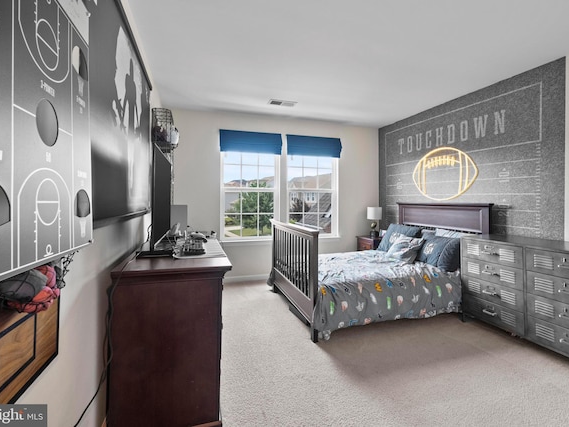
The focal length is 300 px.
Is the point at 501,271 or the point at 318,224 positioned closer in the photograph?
the point at 501,271

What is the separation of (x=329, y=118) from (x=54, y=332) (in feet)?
14.1

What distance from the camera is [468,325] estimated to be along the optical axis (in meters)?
2.91

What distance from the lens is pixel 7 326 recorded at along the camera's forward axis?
755mm

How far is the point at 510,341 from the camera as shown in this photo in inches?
100

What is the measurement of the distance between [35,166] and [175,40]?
2282mm

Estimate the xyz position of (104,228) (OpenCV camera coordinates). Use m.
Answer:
(-0.88, 0.07, 1.53)

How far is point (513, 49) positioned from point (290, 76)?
77.8 inches

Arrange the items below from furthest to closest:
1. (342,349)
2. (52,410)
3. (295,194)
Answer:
(295,194), (342,349), (52,410)

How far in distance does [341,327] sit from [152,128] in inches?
101

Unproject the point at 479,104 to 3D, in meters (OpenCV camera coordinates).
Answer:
(2.24, -1.25, 3.39)

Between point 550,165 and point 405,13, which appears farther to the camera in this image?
point 550,165

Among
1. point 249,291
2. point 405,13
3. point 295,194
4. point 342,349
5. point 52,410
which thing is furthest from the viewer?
point 295,194

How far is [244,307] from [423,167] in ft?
10.0

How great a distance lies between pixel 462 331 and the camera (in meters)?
2.77

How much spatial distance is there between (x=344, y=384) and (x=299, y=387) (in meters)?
0.30

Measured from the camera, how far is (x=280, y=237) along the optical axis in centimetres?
386

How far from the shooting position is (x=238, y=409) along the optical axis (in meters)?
1.78

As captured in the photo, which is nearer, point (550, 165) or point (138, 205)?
point (138, 205)

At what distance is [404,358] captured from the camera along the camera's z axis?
2.31 m

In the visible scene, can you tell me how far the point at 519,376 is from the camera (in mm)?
2025

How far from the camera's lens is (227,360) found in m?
2.32

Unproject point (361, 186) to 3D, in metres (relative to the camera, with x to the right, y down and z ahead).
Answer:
(1.33, -0.46, 5.16)
